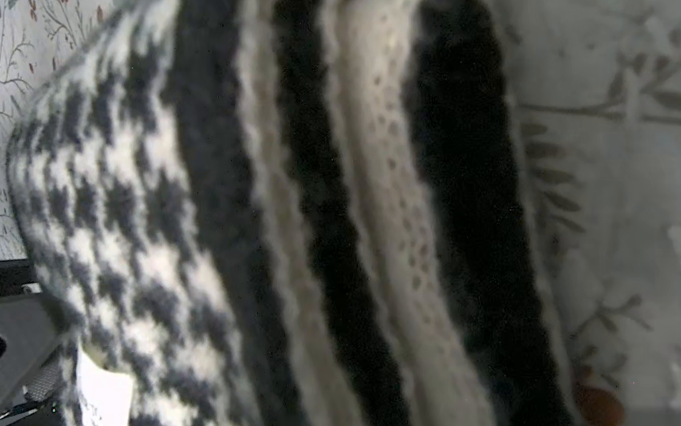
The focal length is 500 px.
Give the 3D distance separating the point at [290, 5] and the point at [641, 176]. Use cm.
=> Around 5.9 cm.
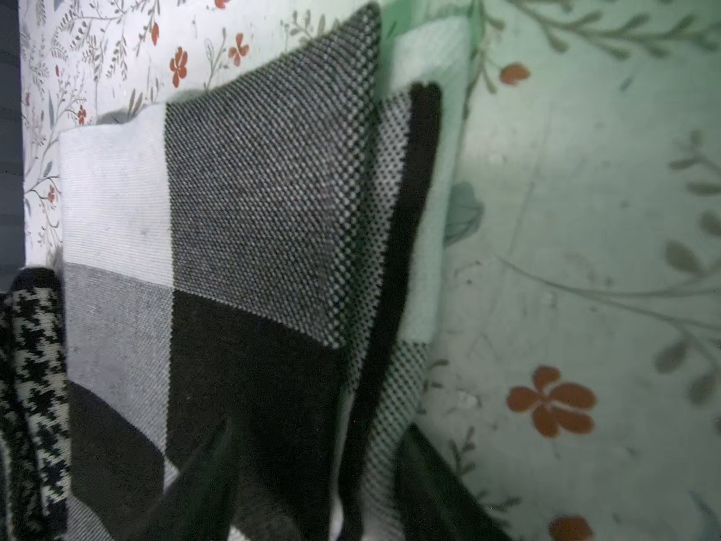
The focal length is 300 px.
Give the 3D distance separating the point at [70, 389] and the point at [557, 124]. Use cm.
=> Around 29.2 cm.
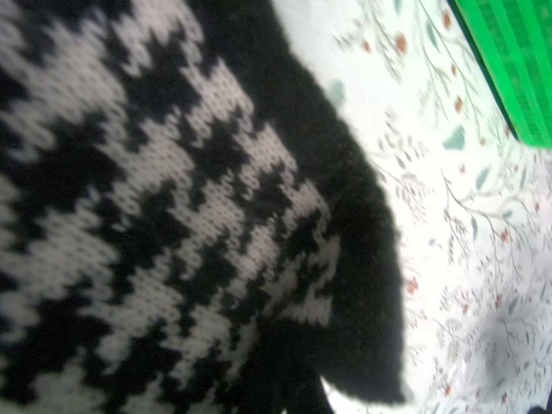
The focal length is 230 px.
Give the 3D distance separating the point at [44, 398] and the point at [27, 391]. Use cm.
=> Around 0.6 cm.
